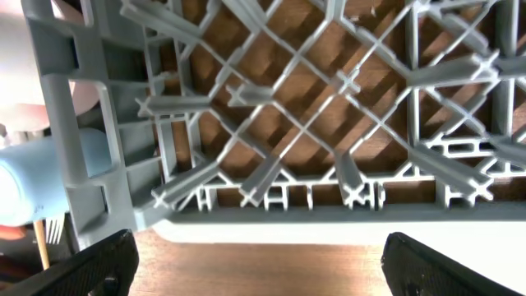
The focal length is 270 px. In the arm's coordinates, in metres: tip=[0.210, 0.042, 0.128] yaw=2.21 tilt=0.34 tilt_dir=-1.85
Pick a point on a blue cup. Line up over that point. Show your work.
Blue cup: pixel (41, 181)
Going straight down, the gripper lands at: (295, 164)
Gap right in the picture ≈ -0.178 m
Gap up in the picture ≈ -0.006 m
Picture right, in the arm's axes = (cos(yaw), sin(yaw)) = (cos(2.21), sin(2.21)) = (-0.597, 0.803)
Picture up, in the arm's axes = (-sin(yaw), cos(yaw)) = (-0.803, -0.597)
Move = gap right × picture right + gap up × picture up = -0.178 × (-0.597, 0.803) + (-0.006) × (-0.803, -0.597) = (0.111, -0.139) m
Goal = tip + move = (0.210, 0.042) + (0.111, -0.139) = (0.321, -0.097) m
Length of the move = √(0.111² + (-0.139)²) = 0.178 m
Lined up before the move (within 0.02 m)? 0.178 ≥ 0.02, so no
